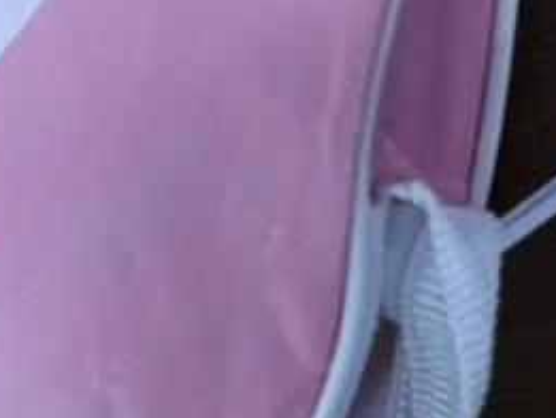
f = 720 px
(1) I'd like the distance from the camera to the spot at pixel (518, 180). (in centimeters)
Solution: About 8.2 centimeters.
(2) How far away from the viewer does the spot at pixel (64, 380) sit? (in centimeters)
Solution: It's roughly 11.8 centimeters from the lens.
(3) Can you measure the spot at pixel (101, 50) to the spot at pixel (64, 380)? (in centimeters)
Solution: It's about 5.5 centimeters.
